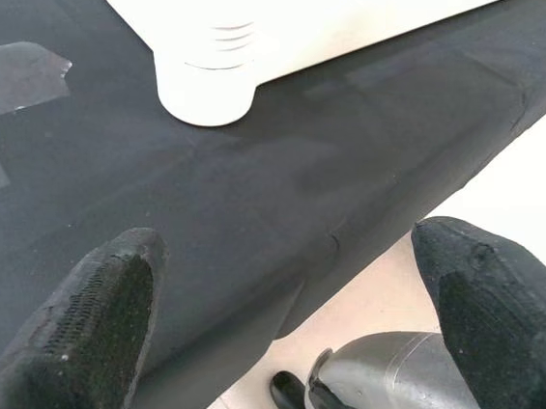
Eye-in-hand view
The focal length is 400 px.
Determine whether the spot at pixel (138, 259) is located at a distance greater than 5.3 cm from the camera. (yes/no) Yes
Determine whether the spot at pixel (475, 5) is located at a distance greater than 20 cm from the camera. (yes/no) Yes
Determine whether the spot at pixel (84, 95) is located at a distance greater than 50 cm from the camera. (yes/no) No
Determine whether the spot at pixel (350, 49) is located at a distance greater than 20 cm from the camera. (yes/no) Yes
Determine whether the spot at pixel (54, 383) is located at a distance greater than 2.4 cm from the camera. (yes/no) Yes
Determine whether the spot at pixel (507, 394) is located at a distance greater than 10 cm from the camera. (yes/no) No
